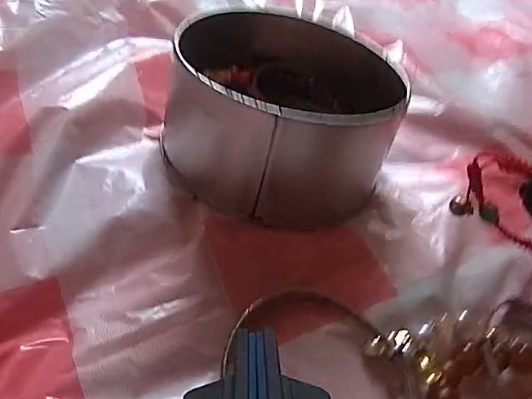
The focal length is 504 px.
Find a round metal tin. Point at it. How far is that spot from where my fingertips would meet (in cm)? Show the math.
Where the fingertips would meet: pixel (244, 348), depth ≈ 13.1 cm
Round metal tin: pixel (287, 124), depth ≈ 16.4 cm
Ahead = object depth - fingertip depth = 16.4 - 13.1 = 3.3 cm
Right of the fingertips ≈ 1.4 cm
Down from the fingertips ≈ -6.5 cm
Straight-line distance = √(ahead² + right² + down²) = √(3.3² + 1.4² + (-6.5)²) = 7.4 cm
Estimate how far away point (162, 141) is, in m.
0.21
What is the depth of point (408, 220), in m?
0.20
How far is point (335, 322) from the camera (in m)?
0.17
